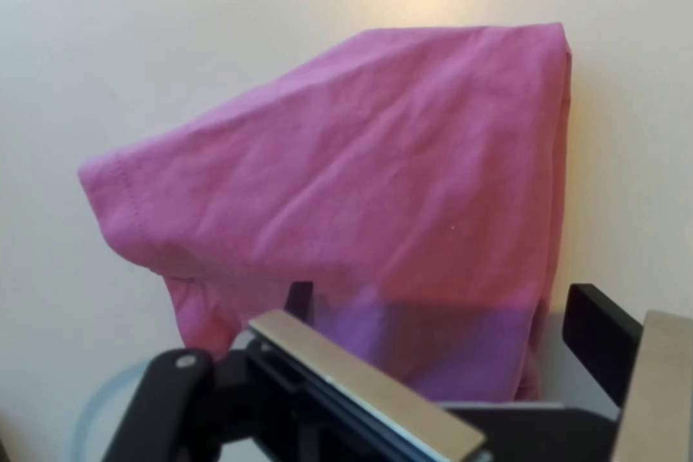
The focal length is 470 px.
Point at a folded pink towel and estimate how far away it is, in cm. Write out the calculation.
Location: (376, 172)
Opposite edges: (90, 203), (562, 213)
Apparent span = √((562 - 90)² + (213 - 203)²) = 472 px
True span ≈ 18.9 cm
Depth = focal length · true span / apparent span = 470 · 18.9 / 472 = 18.8 cm
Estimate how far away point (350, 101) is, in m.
0.179
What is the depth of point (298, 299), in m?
0.139
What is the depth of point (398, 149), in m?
0.175
